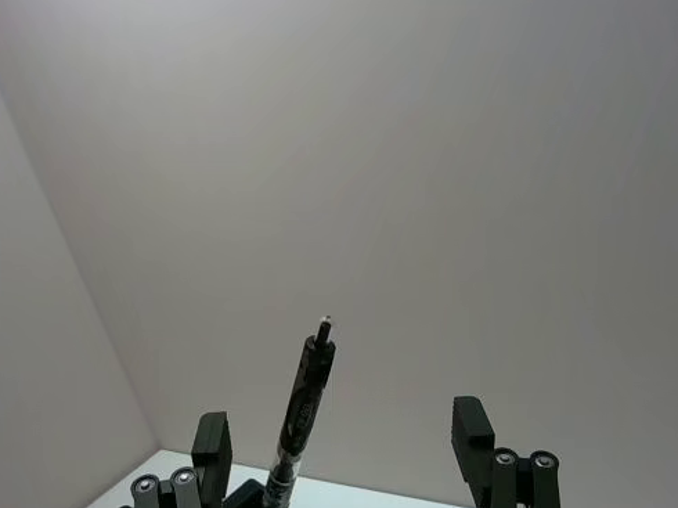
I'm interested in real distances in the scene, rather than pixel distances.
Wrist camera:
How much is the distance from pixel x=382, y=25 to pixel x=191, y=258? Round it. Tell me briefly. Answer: Just about 40 cm.
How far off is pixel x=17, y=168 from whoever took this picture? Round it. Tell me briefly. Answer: Estimated at 81 cm.
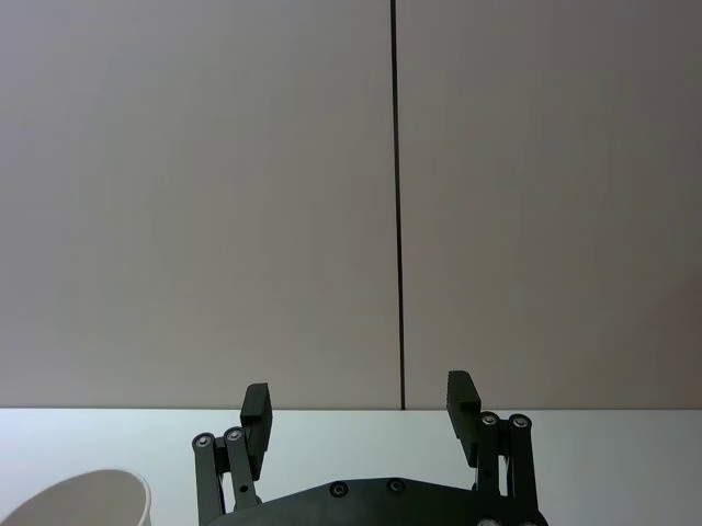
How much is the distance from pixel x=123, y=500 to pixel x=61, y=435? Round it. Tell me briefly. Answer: Just about 28 cm.
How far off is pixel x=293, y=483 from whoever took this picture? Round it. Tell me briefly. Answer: Estimated at 41 cm.
